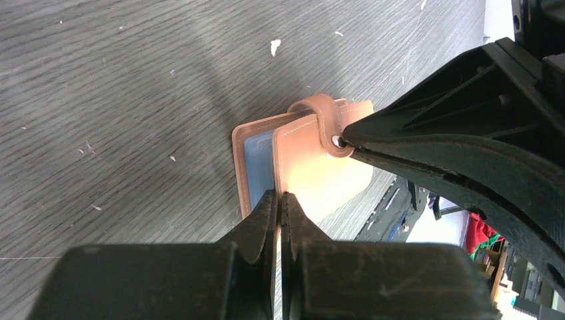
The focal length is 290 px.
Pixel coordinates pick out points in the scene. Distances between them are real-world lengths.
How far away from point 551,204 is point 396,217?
11.16 inches

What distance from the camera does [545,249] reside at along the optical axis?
0.084m

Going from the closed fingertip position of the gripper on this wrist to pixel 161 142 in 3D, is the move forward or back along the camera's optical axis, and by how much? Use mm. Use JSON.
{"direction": "back", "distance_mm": 27}

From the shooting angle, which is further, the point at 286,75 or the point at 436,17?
the point at 436,17

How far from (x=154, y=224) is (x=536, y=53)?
17.6 centimetres

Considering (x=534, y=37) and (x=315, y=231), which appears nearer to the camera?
(x=315, y=231)

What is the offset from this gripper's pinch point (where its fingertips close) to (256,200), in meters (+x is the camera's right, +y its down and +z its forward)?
(-0.011, 0.002, 0.002)

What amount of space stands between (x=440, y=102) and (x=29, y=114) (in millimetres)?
156

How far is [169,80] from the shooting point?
120mm

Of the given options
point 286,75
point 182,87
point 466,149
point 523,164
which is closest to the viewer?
point 523,164

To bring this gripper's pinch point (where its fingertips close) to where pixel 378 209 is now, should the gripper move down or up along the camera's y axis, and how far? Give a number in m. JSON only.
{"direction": "down", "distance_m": 0.032}

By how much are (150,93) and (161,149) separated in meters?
0.023

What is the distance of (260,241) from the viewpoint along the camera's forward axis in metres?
0.081

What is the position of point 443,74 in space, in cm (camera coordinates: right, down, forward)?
(8.0, -4.3, 14.1)

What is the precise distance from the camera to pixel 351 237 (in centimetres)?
26.7

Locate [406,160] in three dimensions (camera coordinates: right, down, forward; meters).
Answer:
(0.059, -0.001, 0.136)

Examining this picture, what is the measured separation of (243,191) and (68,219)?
77 millimetres

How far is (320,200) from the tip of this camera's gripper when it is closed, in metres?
0.032

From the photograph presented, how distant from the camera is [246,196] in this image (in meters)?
0.155

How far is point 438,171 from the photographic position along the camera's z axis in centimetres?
12.1

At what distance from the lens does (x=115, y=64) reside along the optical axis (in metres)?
0.104

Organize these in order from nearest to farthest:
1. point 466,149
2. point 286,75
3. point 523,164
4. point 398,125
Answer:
1. point 523,164
2. point 466,149
3. point 398,125
4. point 286,75

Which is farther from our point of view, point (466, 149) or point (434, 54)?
point (434, 54)

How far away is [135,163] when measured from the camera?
0.116 meters

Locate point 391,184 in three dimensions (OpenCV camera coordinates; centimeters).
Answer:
(12.0, 2.5, 31.7)

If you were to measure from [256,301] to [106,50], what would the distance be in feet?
0.326

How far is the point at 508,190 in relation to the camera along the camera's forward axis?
0.290ft
